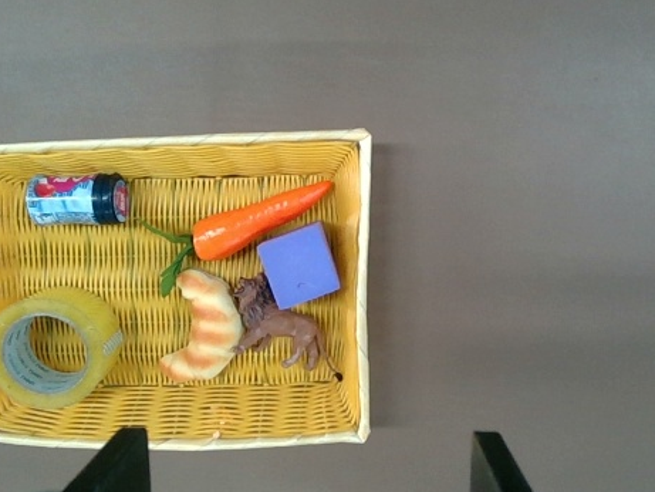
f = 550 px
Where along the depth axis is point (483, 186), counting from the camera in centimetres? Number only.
54.0
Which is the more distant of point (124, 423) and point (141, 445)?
point (124, 423)
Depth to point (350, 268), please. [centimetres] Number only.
49.7
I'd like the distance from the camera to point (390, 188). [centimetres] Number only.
54.4
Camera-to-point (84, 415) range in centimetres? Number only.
54.8
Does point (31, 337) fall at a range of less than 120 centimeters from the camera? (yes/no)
Yes.
